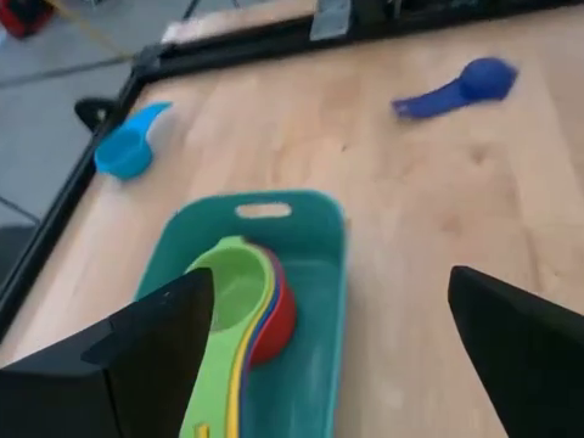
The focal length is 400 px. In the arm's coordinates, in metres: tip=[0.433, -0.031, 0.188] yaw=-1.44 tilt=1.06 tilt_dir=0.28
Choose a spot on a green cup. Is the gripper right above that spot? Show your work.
Green cup: at (224, 292)
Going straight down, the gripper lands at: (391, 437)
Gap right in the image ≈ -0.111 m
Gap up in the image ≈ 0.099 m
Image right, in the arm's axes = (cos(yaw), sin(yaw)) = (cos(-1.44), sin(-1.44)) = (0.130, -0.991)
Image up, in the arm's axes = (-sin(yaw), cos(yaw)) = (0.991, 0.130)
Move = gap right * image right + gap up * image up = -0.111 * (0.130, -0.991) + 0.099 * (0.991, 0.130) = (0.084, 0.123) m
New position = tip + move = (0.433, -0.031) + (0.084, 0.123) = (0.517, 0.092) m
Distance to move = sqrt(0.084^2 + 0.123^2) = 0.149 m
Lined up (within 0.02 m)? 0.149 >= 0.02, so no
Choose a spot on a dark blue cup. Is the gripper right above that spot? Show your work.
Dark blue cup: at (459, 90)
Going straight down, the gripper lands at: (391, 437)
Gap right in the image ≈ 0.117 m
Gap up in the image ≈ 0.310 m
Image right, in the arm's axes = (cos(yaw), sin(yaw)) = (cos(-1.44), sin(-1.44)) = (0.130, -0.991)
Image up, in the arm's axes = (-sin(yaw), cos(yaw)) = (0.991, 0.130)
Move = gap right * image right + gap up * image up = 0.117 * (0.130, -0.991) + 0.310 * (0.991, 0.130) = (0.322, -0.076) m
New position = tip + move = (0.433, -0.031) + (0.322, -0.076) = (0.755, -0.107) m
Distance to move = sqrt(0.322^2 + (-0.076)^2) = 0.331 m
Lined up (within 0.02 m)? 0.331 >= 0.02, so no
